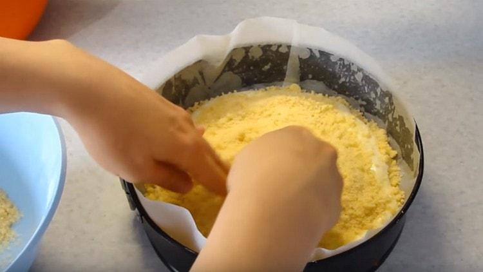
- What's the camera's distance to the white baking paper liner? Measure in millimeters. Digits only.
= 874
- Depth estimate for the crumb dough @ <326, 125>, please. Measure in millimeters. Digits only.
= 841
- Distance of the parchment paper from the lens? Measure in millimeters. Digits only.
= 893
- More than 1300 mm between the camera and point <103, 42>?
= No.
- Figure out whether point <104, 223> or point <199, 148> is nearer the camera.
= point <199, 148>
